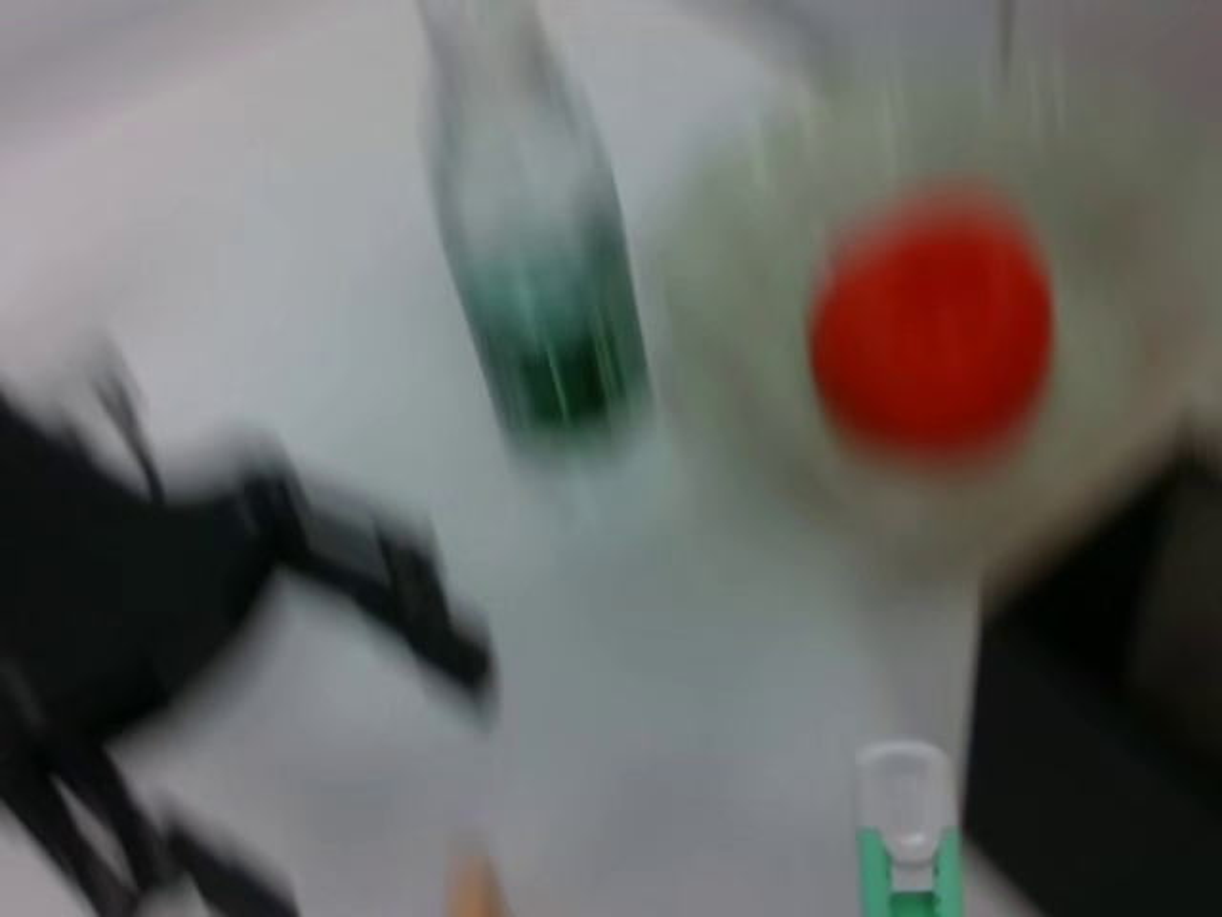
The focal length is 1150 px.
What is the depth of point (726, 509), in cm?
41.7
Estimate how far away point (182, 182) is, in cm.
58.8
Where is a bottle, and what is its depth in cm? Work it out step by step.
Location: (524, 186)
Endpoints: (442, 232), (616, 194)
Apparent size = sqrt((616 - 442)^2 + (232 - 194)^2) = 178 px
Actual size: about 5.7 cm
Distance = focal length * actual size / apparent size = 1150 * 5.7 / 178 = 36.8 cm
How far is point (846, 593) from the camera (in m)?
0.388
